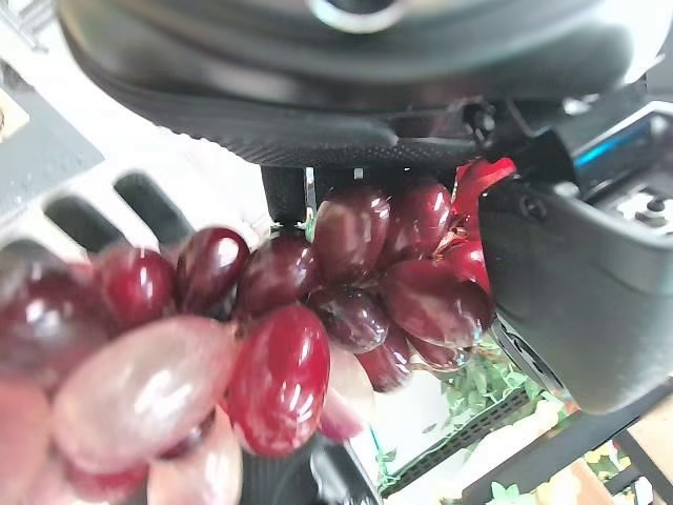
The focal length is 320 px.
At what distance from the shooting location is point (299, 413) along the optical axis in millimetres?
70

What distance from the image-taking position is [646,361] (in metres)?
0.06

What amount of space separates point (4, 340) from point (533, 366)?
0.444 feet

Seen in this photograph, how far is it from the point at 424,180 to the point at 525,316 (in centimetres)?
4.6

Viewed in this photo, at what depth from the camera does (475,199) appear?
9.6cm

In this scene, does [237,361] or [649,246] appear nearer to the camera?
[649,246]

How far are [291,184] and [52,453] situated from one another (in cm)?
9.4

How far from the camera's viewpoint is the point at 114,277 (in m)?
0.08

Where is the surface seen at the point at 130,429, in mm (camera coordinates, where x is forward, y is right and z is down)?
(68, -48, 36)

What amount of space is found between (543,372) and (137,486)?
0.10 m

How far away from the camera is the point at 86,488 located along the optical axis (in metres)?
0.07

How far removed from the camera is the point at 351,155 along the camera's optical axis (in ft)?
0.24

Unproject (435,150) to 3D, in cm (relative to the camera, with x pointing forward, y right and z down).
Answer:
(7.1, 1.8, -2.5)

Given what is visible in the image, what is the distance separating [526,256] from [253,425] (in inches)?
2.67

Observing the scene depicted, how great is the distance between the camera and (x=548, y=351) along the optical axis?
0.243 feet

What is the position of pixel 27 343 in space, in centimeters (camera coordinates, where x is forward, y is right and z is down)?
(7.8, -8.1, 2.0)

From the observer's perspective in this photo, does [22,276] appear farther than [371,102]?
Yes

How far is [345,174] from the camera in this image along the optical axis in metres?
0.09

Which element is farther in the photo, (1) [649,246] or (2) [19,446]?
(2) [19,446]

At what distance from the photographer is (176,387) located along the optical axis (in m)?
0.07

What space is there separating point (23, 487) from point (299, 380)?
67 millimetres
